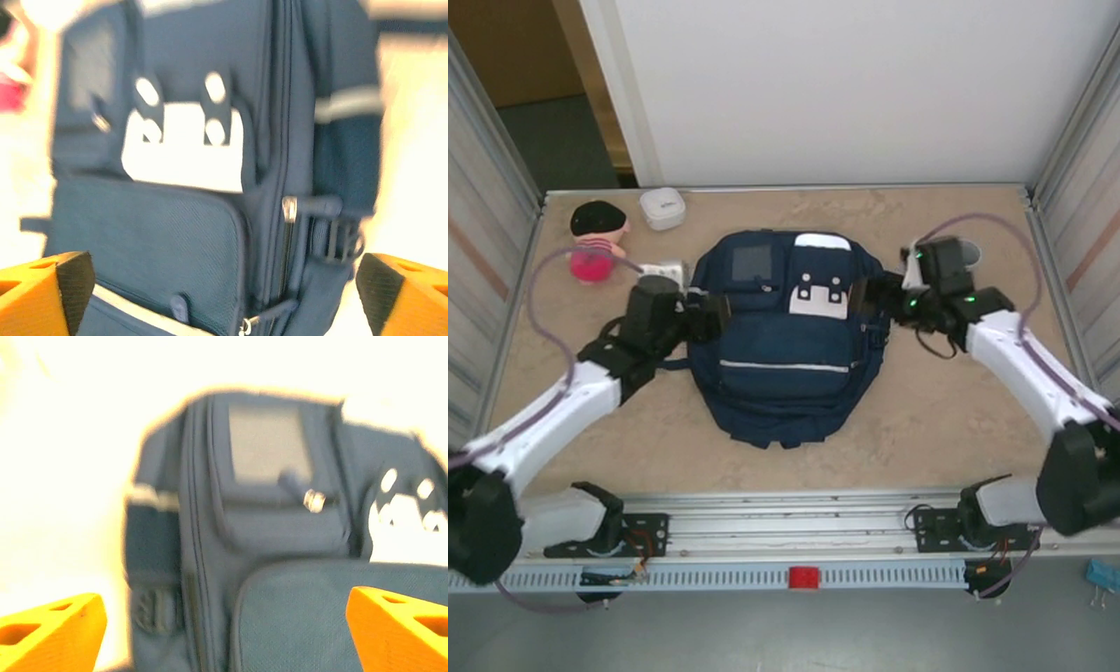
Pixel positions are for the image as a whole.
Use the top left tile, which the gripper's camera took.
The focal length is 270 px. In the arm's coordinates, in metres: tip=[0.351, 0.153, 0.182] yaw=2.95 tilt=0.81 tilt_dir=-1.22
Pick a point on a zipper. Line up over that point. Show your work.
Zipper: pixel (287, 231)
Going straight down, the gripper lands at: (305, 247)
Gap right in the picture ≈ -0.010 m
Gap up in the picture ≈ 0.011 m
Picture right, in the arm's axes = (cos(yaw), sin(yaw)) = (cos(2.95), sin(2.95)) = (-0.982, 0.190)
Picture up, in the arm's axes = (-sin(yaw), cos(yaw)) = (-0.190, -0.982)
Move = gap right · picture right + gap up · picture up = -0.010 · (-0.982, 0.190) + 0.011 · (-0.190, -0.982) = (0.008, -0.013) m
New position = tip + move = (0.351, 0.153) + (0.008, -0.013) = (0.359, 0.140) m
Length of the move = √(0.008² + (-0.013)²) = 0.015 m
Lined up already (within 0.02 m)? 0.015 < 0.02, so yes
